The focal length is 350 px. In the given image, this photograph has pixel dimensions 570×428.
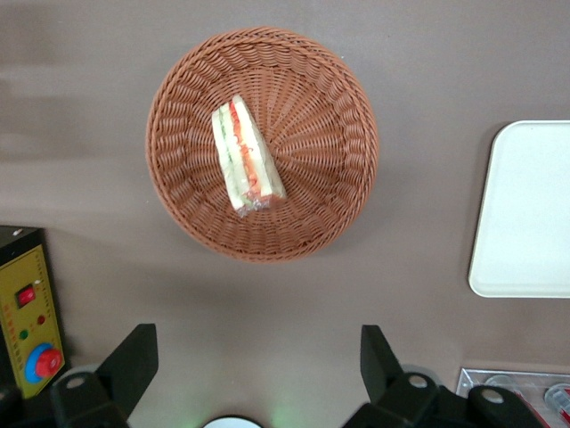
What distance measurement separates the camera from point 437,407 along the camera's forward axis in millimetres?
97

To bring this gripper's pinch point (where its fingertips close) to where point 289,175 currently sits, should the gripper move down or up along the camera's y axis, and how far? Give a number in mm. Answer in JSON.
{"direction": "up", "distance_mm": 112}

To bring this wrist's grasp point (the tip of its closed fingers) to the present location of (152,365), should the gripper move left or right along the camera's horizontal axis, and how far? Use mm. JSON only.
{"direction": "left", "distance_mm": 44}

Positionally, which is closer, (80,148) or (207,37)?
(207,37)

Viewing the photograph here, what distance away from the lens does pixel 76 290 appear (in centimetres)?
57.5

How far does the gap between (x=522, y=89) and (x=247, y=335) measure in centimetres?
54.4

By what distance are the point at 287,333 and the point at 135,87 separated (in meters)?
0.44

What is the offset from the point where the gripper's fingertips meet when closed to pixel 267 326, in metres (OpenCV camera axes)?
(-0.021, 0.130, 0.419)

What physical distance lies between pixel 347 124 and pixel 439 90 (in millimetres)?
130

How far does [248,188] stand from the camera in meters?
0.38

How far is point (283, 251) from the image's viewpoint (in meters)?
0.48

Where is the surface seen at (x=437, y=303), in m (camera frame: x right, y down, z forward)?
(0.242, 0.137, 0.554)

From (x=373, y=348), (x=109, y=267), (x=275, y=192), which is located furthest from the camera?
(x=109, y=267)

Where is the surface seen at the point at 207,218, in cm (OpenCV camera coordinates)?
(-11.4, 0.0, 49.1)

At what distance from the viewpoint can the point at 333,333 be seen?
581 millimetres

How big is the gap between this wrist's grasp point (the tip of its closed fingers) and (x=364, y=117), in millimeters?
317

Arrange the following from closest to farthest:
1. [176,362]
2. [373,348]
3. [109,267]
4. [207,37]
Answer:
[373,348]
[207,37]
[109,267]
[176,362]

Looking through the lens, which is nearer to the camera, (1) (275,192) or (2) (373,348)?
(2) (373,348)

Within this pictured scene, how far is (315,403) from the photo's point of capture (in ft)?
2.07

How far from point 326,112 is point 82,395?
41.7 centimetres

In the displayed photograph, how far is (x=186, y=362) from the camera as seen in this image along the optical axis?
2.015ft

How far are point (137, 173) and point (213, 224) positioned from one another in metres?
0.14

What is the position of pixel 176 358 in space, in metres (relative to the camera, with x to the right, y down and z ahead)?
(-0.197, 0.250, 0.613)

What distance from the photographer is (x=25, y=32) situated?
17.67 inches

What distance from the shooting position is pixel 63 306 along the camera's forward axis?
0.59m

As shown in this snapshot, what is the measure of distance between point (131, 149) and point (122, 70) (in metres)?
0.10

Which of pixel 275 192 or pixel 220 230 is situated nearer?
pixel 275 192
